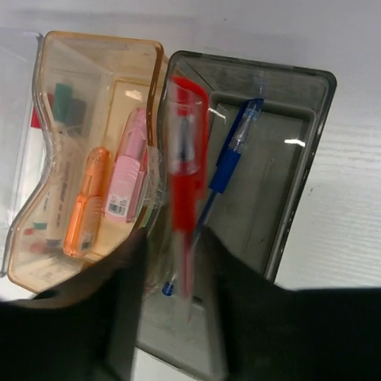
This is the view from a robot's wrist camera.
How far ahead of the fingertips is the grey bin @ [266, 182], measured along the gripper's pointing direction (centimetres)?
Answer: 5.3 centimeters.
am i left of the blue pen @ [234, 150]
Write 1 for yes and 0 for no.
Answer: 1
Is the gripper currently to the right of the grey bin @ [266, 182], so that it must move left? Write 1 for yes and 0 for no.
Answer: 0
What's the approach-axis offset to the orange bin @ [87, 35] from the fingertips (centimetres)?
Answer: 10.0 centimeters.
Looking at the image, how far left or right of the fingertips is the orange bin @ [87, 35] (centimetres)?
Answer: 4.9 centimeters left.
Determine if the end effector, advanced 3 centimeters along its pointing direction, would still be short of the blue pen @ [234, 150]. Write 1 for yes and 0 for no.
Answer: 1
